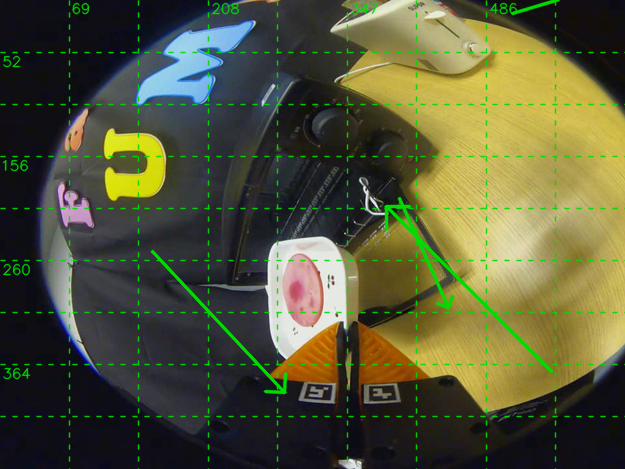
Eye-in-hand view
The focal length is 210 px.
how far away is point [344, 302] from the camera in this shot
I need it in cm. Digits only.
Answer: 13.6
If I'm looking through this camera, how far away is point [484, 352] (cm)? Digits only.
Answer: 11.1
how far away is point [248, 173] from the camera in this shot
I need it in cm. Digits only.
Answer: 17.3
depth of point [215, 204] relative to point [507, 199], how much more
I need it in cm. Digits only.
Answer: 56.2
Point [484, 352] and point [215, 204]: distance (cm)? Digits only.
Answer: 80.4
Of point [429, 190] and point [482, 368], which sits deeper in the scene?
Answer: point [429, 190]
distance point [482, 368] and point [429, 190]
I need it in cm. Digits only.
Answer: 23.7
